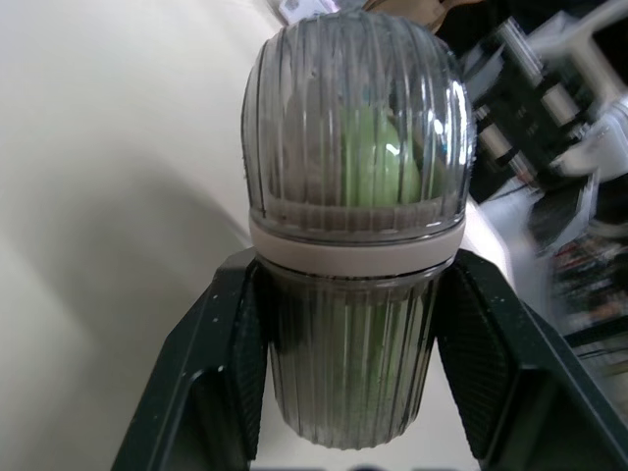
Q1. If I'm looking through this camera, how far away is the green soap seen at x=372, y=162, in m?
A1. 0.064 metres

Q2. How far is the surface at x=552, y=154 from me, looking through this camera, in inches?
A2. 6.9 inches

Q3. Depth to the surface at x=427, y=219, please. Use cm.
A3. 6.8 centimetres

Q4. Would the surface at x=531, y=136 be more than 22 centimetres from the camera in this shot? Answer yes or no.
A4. no

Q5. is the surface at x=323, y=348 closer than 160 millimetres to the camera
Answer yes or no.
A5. yes

